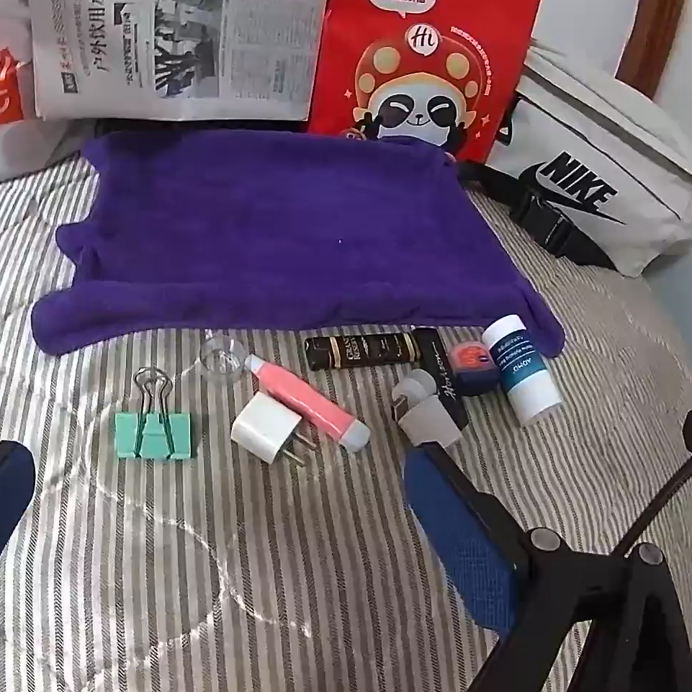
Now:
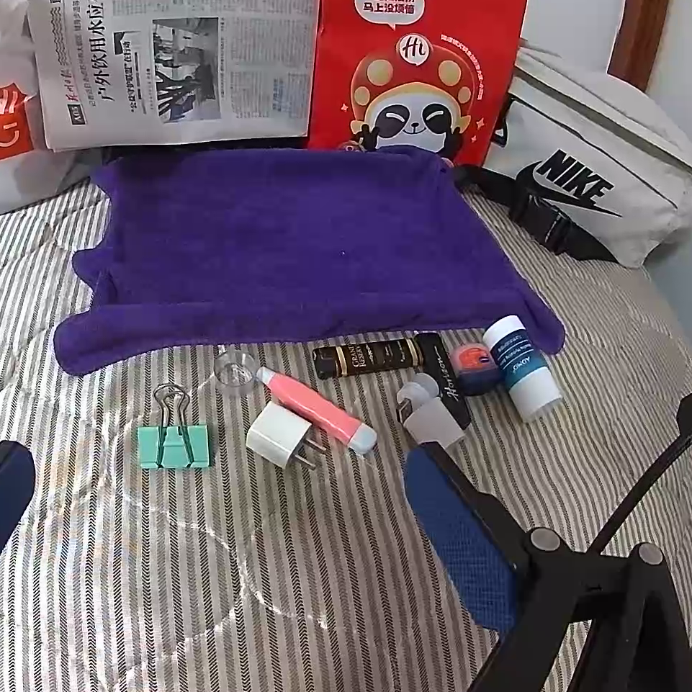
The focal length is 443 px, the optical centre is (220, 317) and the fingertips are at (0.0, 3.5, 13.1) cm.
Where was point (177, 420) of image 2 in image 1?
[158, 407]
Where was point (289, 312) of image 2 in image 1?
[283, 299]
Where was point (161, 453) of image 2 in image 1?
[140, 442]
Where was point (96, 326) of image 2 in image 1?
[77, 304]
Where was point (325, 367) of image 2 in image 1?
[318, 358]
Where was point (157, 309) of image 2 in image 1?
[143, 289]
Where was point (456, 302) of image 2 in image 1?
[457, 298]
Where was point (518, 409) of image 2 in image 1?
[515, 412]
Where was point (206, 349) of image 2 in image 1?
[192, 333]
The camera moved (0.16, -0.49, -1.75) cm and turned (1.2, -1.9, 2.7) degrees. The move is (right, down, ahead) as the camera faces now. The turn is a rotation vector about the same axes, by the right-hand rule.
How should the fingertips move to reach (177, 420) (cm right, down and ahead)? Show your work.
Same point in image 1: (158, 407)
Lens distortion: small
Without the rotation = (158, 407) rotated by (-1.2, 1.9, -2.7) degrees = (177, 419)
Parallax in y = 419 − 420 = -1 px, too small to triangulate
Depth ≈ 27.4 cm
Right of the camera = (x − centre x) × depth ÷ focal length = (177 − 220) × 27.4 ÷ 443 = -2.7 cm
Down from the camera = (y − centre y) × depth ÷ focal length = (420 − 317) × 27.4 ÷ 443 = 6.4 cm
Offset = (right, down, depth) − fingertips = (-2.7, 6.4, 27.4) − (0.0, 3.5, 13.1) = (-2.7, 2.9, 14.3) cm
Between the fingers? no
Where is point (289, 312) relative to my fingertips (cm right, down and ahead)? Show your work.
Same point in image 1: (283, 299)
Lens distortion: small
Without the rotation = (283, 299) rotated by (-1.2, 1.9, -2.7) degrees = (297, 305)
Parallax in x = 297 − 289 = 8 px, too small to triangulate
Depth ≈ 28.8 cm
Right of the camera = (x − centre x) × depth ÷ focal length = (289 − 220) × 28.8 ÷ 443 = 4.5 cm
Down from the camera = (y − centre y) × depth ÷ focal length = (312 − 317) × 28.8 ÷ 443 = -0.3 cm
Offset = (right, down, depth) − fingertips = (4.5, -0.3, 28.8) − (0.0, 3.5, 13.1) = (4.5, -3.8, 15.7) cm
Between the fingers? no
